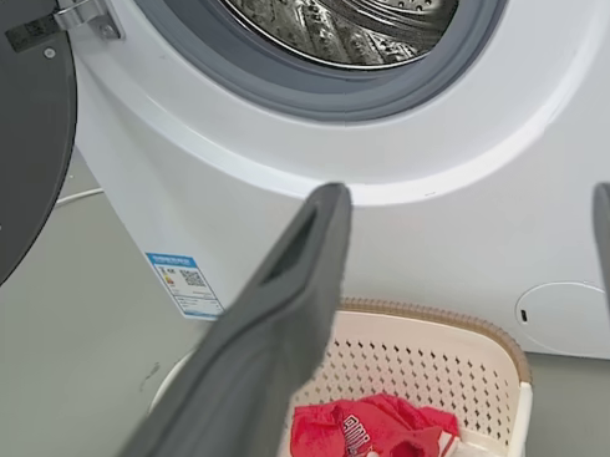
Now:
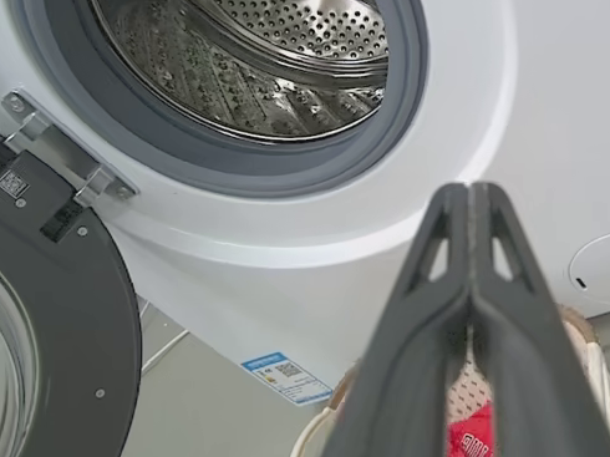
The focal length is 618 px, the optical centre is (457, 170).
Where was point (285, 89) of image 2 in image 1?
[303, 0]
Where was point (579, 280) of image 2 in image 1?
[523, 313]
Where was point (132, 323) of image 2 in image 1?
[60, 166]
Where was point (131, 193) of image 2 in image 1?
[115, 36]
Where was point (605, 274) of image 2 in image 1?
[552, 316]
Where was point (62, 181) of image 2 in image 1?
out of view
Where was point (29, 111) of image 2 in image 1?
out of view
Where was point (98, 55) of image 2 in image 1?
out of view
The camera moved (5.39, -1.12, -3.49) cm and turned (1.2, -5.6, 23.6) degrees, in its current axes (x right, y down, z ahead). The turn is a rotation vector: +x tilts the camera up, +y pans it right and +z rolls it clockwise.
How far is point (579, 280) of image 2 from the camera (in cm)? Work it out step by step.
Match in image 1: (523, 313)
Lens distortion: small
Without the rotation = (523, 313) rotated by (-1.2, 5.6, -23.6) degrees = (640, 277)
Parallax in x = 640 - 579 = 61 px
Pixels from centre = 640 - 457 = 183 px
Depth = (focal length * move right - pixels from centre * move ahead) / parallax = (618 * 5.39 - 183 * (-3.49)) / 61 = (3331.02 - (-638.67)) / 61 = 3969.69 / 61 = 65.1 cm
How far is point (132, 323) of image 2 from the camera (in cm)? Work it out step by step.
Match in image 1: (60, 166)
Lens distortion: small
Without the rotation = (60, 166) rotated by (-1.2, 5.6, -23.6) degrees = (170, 318)
Parallax in x = 170 - 132 = 38 px
Pixels from centre = 170 - 457 = -287 px
Depth = (focal length * move right - pixels from centre * move ahead) / parallax = (618 * 5.39 - (-287) * (-3.49)) / 38 = (3331.02 - 1001.63) / 38 = 2329.39 / 38 = 61.3 cm
